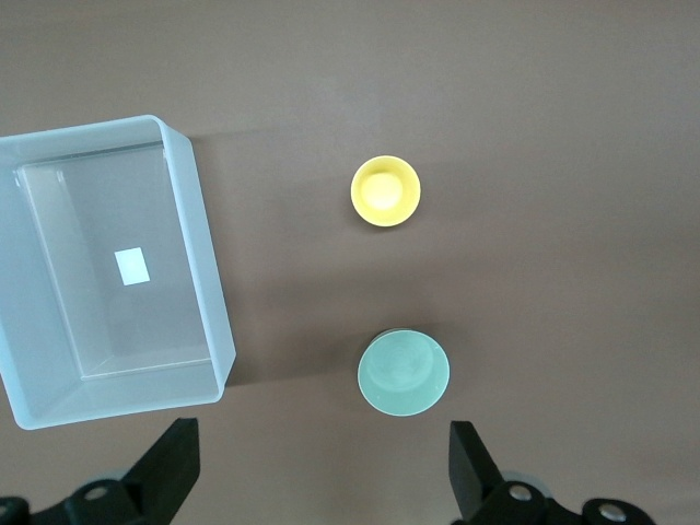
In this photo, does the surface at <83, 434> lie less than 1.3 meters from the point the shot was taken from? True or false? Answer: True.
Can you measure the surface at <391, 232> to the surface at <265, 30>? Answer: 0.291 meters.
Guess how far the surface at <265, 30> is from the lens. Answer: 0.509 meters.
